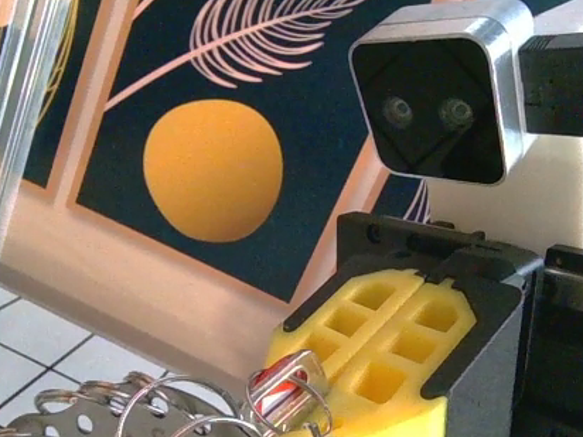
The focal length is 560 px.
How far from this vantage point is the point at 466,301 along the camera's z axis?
0.135 m

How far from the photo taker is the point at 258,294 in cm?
72.5

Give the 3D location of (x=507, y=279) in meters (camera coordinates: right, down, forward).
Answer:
(0.054, 0.015, 0.137)

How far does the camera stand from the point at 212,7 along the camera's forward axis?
66.5cm

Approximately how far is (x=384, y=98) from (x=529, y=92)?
0.122ft

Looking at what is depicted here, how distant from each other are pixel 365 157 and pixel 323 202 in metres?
0.075

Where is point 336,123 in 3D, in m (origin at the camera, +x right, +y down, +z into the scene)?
(0.053, -0.110, 0.668)

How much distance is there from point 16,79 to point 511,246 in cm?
68.8

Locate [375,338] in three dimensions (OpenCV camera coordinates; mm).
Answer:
(20, 29, 132)

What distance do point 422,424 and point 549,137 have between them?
0.084 meters

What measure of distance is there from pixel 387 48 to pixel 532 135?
0.044 m

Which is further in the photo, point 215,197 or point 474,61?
point 215,197

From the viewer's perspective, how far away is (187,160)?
706 millimetres

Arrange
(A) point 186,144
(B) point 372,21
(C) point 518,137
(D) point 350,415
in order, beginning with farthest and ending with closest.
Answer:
(A) point 186,144, (B) point 372,21, (C) point 518,137, (D) point 350,415

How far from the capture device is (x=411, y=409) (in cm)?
11.2

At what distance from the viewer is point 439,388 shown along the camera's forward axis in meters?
0.114

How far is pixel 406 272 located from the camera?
0.150 meters

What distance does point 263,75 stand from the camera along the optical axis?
67.1 cm

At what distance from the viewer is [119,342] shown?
0.678 m

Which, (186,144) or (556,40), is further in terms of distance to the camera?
(186,144)

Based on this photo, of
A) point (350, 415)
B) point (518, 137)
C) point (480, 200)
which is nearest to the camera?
point (350, 415)

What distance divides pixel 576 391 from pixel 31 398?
1.716ft

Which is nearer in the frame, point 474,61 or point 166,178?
point 474,61
